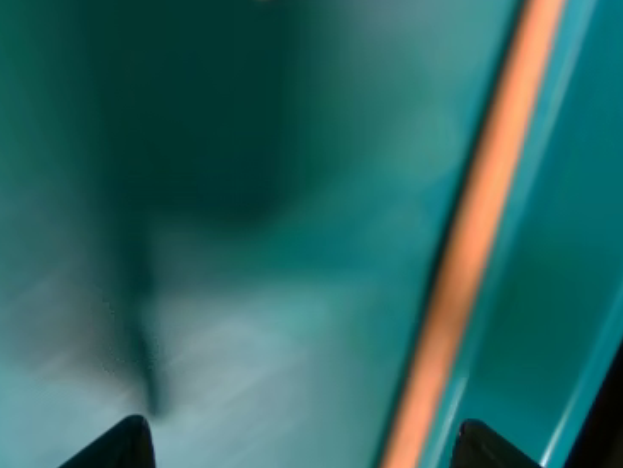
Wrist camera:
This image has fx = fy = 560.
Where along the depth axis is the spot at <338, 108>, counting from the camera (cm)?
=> 9.2
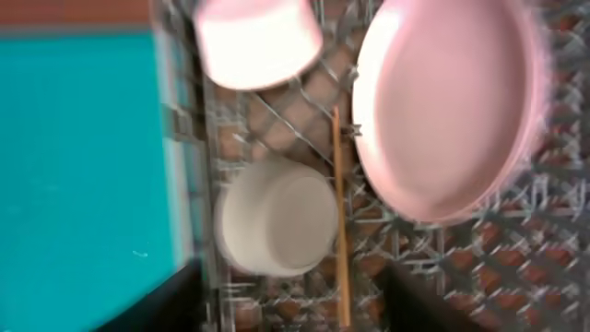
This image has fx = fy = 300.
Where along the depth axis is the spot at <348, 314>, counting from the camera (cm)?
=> 37.0
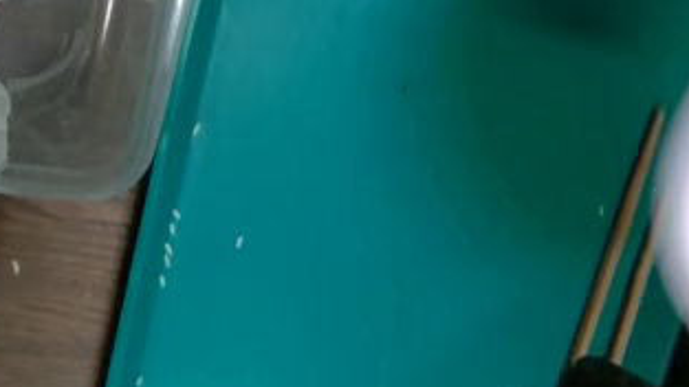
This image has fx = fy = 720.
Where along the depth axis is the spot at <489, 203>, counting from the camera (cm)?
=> 38.0
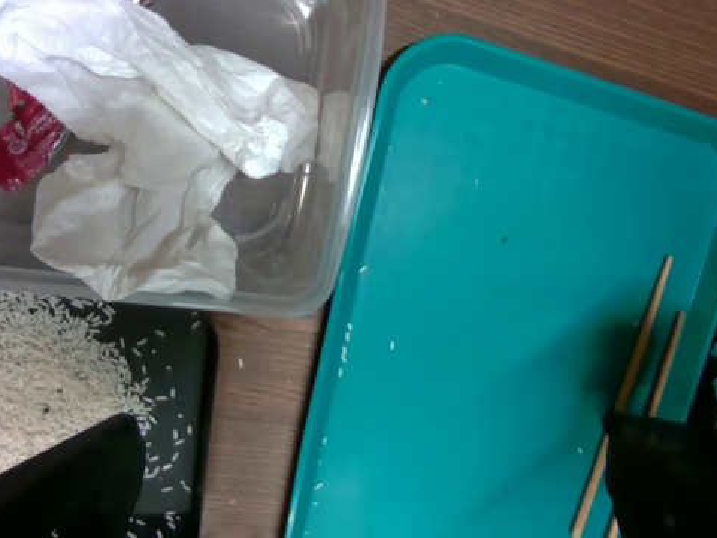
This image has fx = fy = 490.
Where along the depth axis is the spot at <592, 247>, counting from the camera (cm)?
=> 34.8
